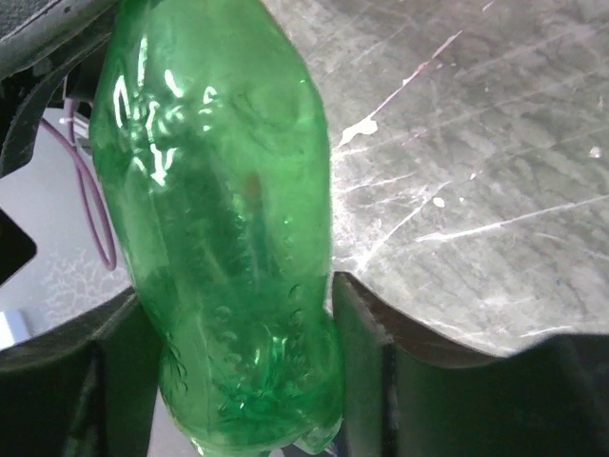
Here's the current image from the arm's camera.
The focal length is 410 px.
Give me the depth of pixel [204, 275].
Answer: Roughly 0.100 m.
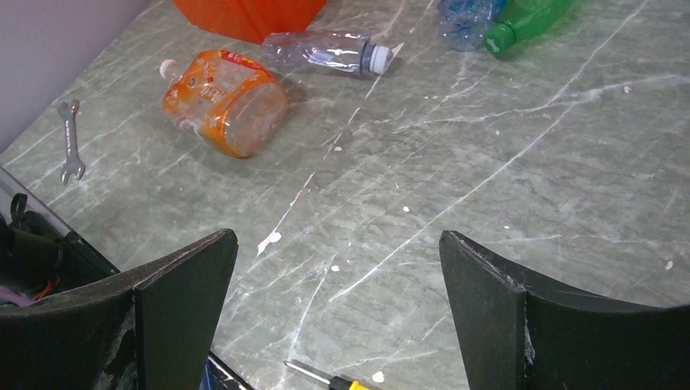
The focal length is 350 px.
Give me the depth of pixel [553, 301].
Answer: Roughly 0.071 m.
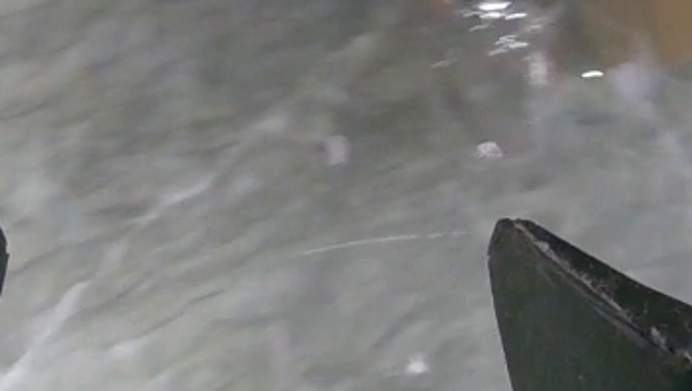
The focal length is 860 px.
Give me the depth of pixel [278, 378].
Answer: Roughly 0.246 m.
